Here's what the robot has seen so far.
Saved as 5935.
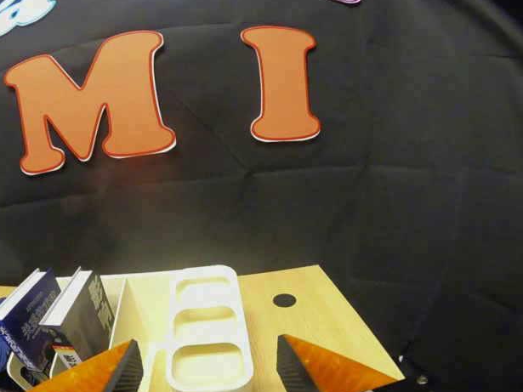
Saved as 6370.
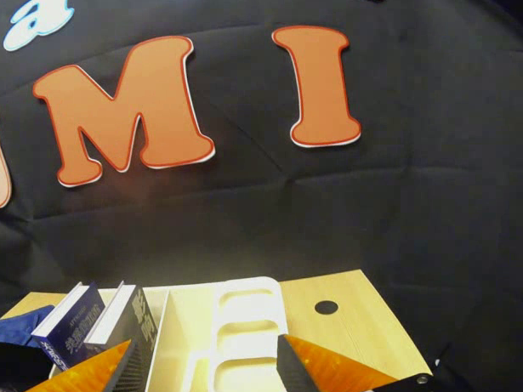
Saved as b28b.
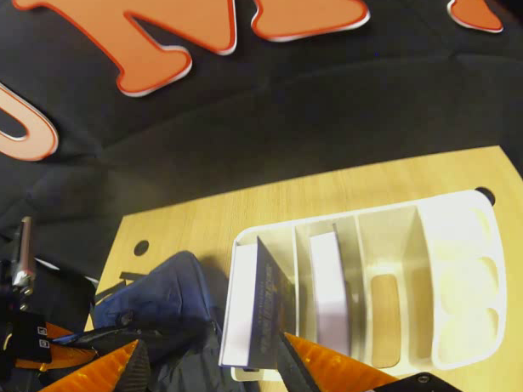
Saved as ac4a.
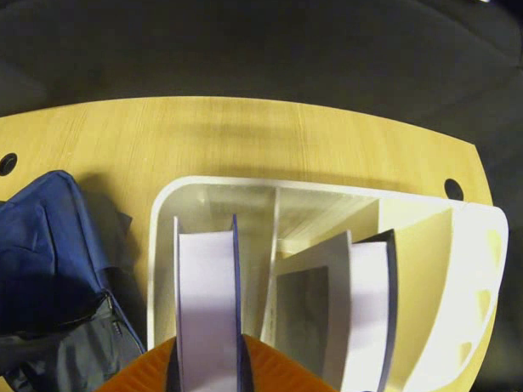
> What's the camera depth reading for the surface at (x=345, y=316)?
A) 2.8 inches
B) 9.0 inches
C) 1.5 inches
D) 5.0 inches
D
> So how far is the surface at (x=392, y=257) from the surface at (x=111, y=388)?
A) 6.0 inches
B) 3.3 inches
A
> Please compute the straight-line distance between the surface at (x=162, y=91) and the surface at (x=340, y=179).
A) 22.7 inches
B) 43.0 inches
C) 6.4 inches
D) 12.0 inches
D
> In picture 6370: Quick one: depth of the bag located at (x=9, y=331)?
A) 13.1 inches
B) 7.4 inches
A
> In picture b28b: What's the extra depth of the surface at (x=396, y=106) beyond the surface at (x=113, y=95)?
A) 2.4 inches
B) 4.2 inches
A
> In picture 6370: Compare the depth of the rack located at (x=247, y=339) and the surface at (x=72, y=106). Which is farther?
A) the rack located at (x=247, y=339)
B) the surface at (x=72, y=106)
B
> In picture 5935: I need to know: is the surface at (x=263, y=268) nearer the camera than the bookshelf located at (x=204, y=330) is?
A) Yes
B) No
B
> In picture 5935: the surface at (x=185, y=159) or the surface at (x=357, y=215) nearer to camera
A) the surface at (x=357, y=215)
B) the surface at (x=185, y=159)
B
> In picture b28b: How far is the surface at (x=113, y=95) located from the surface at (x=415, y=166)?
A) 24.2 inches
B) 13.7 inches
A
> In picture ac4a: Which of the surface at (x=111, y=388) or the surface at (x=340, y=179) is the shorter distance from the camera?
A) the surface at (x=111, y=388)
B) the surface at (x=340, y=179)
A
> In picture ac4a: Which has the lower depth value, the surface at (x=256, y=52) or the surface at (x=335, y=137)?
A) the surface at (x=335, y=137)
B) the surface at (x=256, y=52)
B
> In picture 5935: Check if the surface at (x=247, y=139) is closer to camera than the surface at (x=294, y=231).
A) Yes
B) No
A
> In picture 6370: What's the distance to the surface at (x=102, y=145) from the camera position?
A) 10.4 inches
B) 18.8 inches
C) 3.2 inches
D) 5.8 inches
B
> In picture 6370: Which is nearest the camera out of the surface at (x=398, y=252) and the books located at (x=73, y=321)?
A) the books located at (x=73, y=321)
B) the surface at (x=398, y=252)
A
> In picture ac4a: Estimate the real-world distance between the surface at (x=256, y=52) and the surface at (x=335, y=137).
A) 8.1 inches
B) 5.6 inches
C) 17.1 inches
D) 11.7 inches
A
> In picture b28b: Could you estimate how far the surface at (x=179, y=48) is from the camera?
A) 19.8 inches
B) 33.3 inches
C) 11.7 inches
C
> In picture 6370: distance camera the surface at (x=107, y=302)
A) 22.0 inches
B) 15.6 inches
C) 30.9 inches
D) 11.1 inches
B
